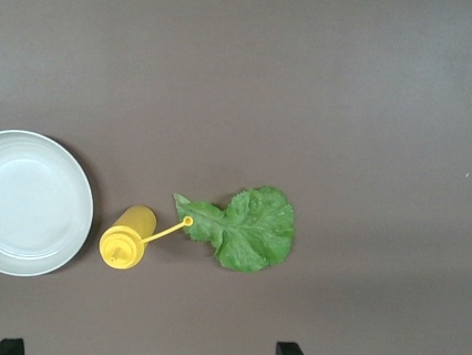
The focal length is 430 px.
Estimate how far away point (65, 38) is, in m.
0.556
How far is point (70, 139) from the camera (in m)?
0.577
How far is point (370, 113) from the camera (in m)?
0.560
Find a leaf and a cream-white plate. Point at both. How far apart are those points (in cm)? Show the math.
Leaf: at (252, 233), depth: about 57.3 cm
Cream-white plate: at (18, 196), depth: about 58.7 cm
Gap across the image: about 32.2 cm
Depth gap = 58.7 - 57.3 = 1.4 cm
Total distance = sqrt(gap across the image^2 + depth gap^2) = sqrt(32.2^2 + 1.4^2) = 32.2 cm
